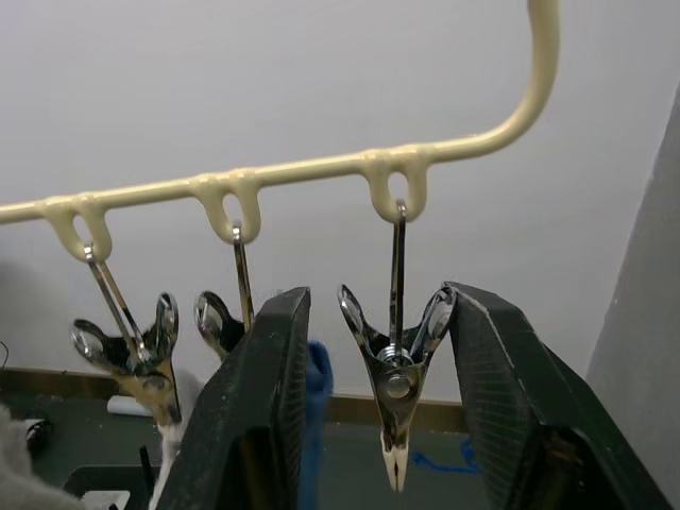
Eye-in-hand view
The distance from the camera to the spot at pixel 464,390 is 9 cm.
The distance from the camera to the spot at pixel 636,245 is 74 cm.
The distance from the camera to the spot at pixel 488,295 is 9 cm.
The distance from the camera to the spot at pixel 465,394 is 9 cm.
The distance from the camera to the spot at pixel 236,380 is 7 cm.
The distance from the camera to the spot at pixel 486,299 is 9 cm.
